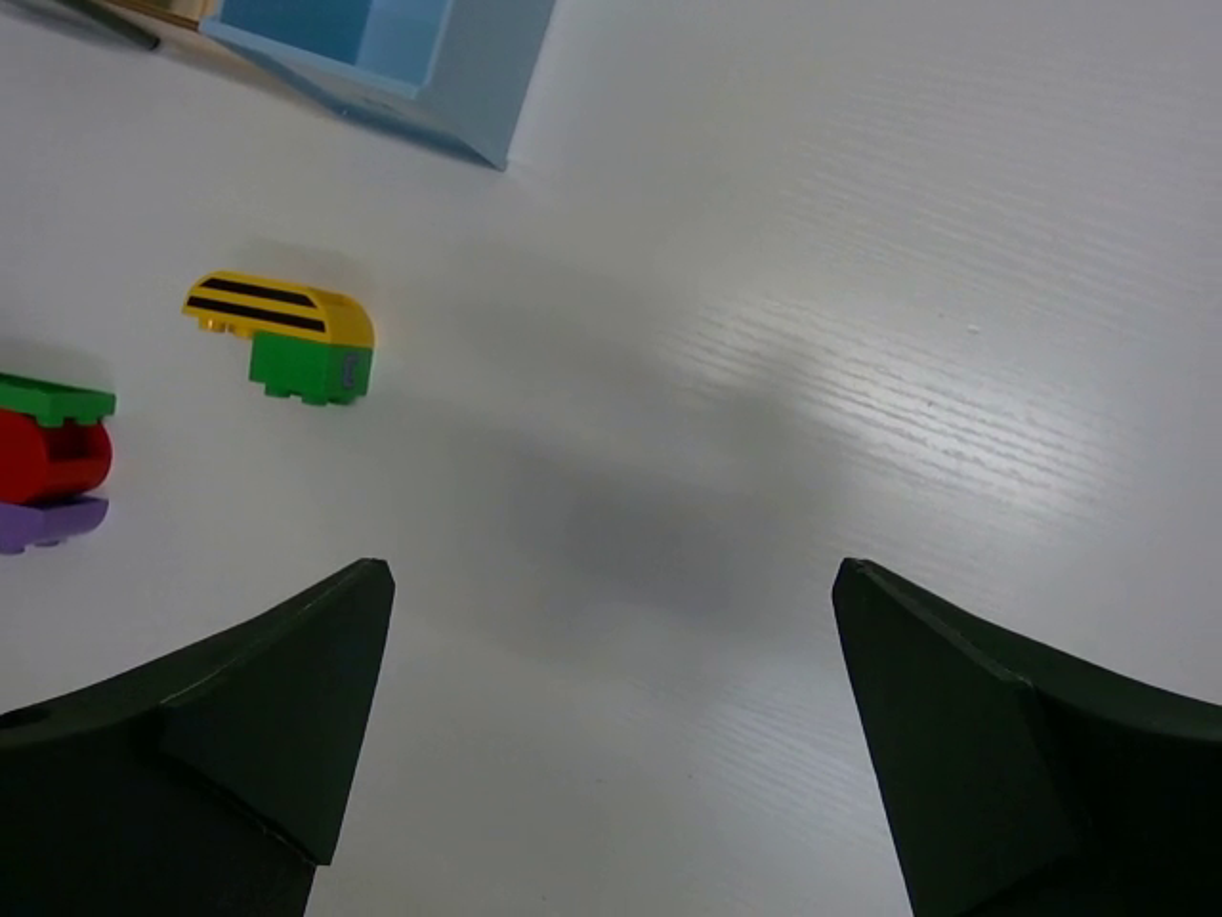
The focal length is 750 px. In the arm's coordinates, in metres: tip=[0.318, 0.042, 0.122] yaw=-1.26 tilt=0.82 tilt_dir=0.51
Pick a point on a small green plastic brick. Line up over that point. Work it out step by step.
Small green plastic brick: at (325, 373)
Where the gripper would land: (687, 503)
Offset right in the image ≈ -0.129 m
Offset up in the image ≈ 0.049 m
Image right, in the arm's axes = (cos(yaw), sin(yaw)) = (cos(-1.26), sin(-1.26)) = (0.306, -0.952)
Image up, in the arm's axes = (-sin(yaw), cos(yaw)) = (0.952, 0.306)
Move = offset right * image right + offset up * image up = -0.129 * (0.306, -0.952) + 0.049 * (0.952, 0.306) = (0.007, 0.138) m
Goal = tip + move = (0.318, 0.042) + (0.007, 0.138) = (0.325, 0.180) m
Distance to move = sqrt(0.007^2 + 0.138^2) = 0.138 m
Already lined up (within 0.02 m)? 0.138 >= 0.02, so no
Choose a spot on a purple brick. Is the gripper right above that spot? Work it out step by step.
Purple brick: at (41, 526)
Where the gripper would land: (687, 503)
Offset right in the image ≈ -0.262 m
Offset up in the image ≈ -0.010 m
Image right, in the arm's axes = (cos(yaw), sin(yaw)) = (cos(-1.26), sin(-1.26)) = (0.306, -0.952)
Image up, in the arm's axes = (-sin(yaw), cos(yaw)) = (0.952, 0.306)
Move = offset right * image right + offset up * image up = -0.262 * (0.306, -0.952) + (-0.010) * (0.952, 0.306) = (-0.090, 0.246) m
Goal = tip + move = (0.318, 0.042) + (-0.090, 0.246) = (0.228, 0.288) m
Distance to move = sqrt((-0.090)^2 + 0.246^2) = 0.262 m
Lined up (within 0.02 m)? 0.262 >= 0.02, so no
